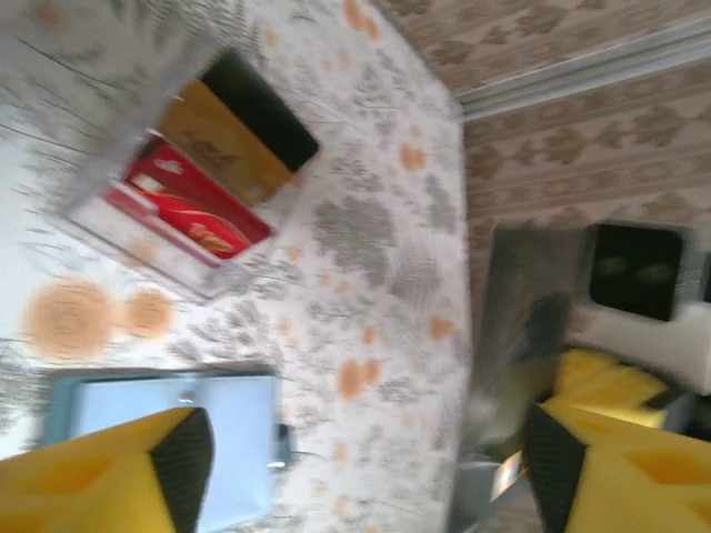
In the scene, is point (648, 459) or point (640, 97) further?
point (640, 97)

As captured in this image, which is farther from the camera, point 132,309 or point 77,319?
point 132,309

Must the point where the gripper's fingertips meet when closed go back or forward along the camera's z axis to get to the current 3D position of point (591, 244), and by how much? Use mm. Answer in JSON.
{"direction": "forward", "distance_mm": 103}

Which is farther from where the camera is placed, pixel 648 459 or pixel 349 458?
pixel 349 458

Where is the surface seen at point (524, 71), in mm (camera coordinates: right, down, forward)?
(284, -336, 737)

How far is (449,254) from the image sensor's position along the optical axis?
673mm

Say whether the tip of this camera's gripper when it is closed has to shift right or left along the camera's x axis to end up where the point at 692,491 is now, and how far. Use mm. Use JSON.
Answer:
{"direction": "right", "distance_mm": 43}

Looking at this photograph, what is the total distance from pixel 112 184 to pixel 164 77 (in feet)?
0.342

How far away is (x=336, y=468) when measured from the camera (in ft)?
1.301

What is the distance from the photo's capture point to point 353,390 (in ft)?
1.412

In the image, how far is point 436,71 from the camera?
0.696 m

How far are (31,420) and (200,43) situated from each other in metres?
0.258

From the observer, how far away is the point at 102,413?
224mm

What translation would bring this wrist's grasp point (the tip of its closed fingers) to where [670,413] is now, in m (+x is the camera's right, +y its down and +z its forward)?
(0.098, 0.013, 0.044)

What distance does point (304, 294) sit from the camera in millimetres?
381

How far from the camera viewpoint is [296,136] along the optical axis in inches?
10.96

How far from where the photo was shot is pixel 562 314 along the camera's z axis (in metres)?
0.123

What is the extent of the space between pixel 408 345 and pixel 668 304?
0.373 m

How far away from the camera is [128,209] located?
24.4 cm

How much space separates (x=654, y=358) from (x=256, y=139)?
9.07 inches

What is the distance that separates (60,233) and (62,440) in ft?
0.340

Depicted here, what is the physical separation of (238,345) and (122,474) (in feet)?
0.848

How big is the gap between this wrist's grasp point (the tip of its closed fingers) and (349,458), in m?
0.355

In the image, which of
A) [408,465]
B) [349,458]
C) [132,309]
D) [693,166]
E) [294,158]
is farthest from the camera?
[693,166]

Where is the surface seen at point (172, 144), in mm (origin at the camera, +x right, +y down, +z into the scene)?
(-96, -63, 221)

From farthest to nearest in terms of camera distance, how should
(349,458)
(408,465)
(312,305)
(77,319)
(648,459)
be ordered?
(408,465), (349,458), (312,305), (77,319), (648,459)

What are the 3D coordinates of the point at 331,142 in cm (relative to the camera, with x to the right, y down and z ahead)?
(-2.8, -12.5, 43.3)
